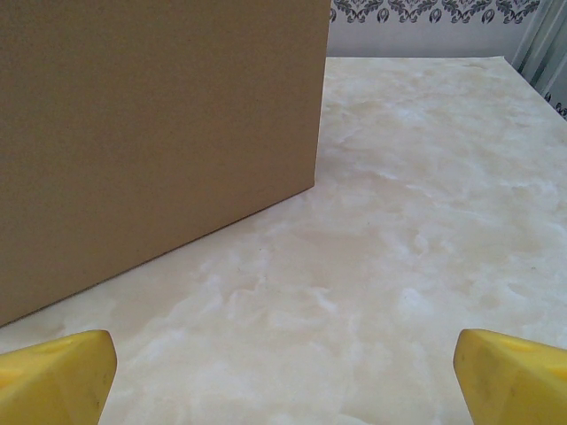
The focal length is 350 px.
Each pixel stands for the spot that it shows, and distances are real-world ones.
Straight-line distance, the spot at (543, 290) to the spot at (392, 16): 0.336 m.
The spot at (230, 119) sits 0.177 m from the camera.
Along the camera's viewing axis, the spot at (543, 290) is 0.199 m out.
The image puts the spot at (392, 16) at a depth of 0.394 m.
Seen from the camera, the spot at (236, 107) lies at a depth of 0.174 m.
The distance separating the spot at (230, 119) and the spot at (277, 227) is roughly 0.082 m.
